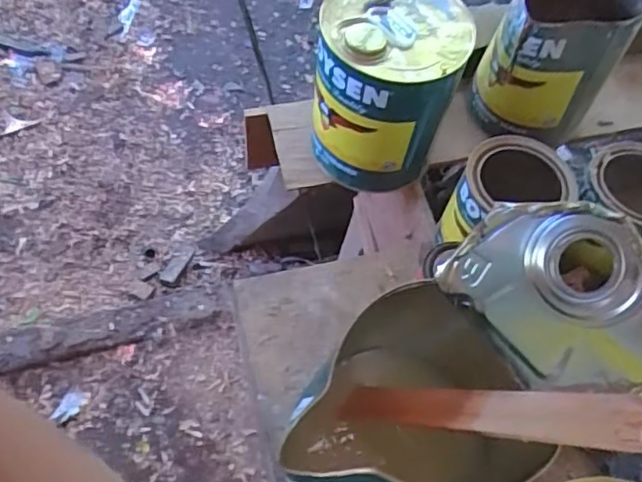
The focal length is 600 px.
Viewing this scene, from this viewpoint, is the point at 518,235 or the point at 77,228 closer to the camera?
the point at 518,235

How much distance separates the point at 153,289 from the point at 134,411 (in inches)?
12.47

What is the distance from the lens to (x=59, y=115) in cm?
166.7

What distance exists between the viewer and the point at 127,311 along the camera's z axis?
134.8cm

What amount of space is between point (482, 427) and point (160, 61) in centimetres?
164.9

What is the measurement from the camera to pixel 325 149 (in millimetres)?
733

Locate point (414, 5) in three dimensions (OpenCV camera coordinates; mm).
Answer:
(100, -251, 638)

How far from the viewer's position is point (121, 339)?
4.361 feet

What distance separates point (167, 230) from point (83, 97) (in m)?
0.47

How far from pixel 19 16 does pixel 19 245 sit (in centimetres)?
69.2

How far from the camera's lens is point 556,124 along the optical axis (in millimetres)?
765

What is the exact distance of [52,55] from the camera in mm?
1716

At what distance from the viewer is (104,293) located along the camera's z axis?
1.49 metres

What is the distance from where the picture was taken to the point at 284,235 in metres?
1.45

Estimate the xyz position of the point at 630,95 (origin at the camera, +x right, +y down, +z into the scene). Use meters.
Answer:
(0.447, -0.209, 0.861)

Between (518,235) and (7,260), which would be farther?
(7,260)

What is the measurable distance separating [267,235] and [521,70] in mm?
877

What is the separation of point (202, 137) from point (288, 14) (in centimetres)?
51.0

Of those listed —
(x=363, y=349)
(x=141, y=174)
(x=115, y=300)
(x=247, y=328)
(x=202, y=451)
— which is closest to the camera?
(x=363, y=349)

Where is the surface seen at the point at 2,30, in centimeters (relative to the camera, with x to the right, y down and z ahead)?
(-90.1, -59.5, 171.3)

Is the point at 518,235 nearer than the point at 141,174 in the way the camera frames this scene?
Yes

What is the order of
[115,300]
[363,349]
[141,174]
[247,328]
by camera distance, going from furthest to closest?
1. [141,174]
2. [115,300]
3. [247,328]
4. [363,349]

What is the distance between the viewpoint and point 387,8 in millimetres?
629
